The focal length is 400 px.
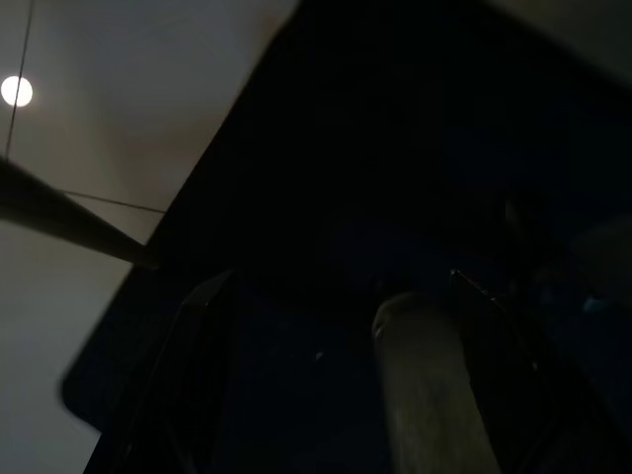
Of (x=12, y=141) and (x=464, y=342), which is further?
(x=12, y=141)

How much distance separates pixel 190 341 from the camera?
74 millimetres

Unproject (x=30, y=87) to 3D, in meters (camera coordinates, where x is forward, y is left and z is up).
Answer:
(0.675, 0.505, 0.264)

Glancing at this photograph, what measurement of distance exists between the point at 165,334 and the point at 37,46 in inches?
32.94

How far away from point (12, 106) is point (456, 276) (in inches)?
32.92

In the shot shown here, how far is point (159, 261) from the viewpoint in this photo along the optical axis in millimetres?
643

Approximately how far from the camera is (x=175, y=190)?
651 mm

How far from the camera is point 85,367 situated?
25.70 inches

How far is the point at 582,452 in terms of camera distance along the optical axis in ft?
0.20

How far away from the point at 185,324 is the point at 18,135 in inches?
31.61

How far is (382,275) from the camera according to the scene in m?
0.63

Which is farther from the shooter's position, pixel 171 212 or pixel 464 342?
pixel 171 212

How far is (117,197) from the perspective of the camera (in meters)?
0.66

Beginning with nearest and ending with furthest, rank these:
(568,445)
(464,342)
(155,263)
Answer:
(568,445) → (464,342) → (155,263)

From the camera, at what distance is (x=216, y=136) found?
2.106 feet

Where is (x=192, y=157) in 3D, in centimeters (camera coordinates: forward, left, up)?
(65.3, 21.5, 13.6)

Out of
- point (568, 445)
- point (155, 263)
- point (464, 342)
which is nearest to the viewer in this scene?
point (568, 445)

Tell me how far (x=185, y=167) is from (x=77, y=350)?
35.3 centimetres

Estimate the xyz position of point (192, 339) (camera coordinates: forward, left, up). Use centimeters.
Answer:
(7.5, 2.5, -1.9)

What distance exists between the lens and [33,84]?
0.68 m

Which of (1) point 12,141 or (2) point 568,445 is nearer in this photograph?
(2) point 568,445

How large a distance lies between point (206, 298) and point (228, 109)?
62.0cm

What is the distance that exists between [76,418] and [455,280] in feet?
2.51
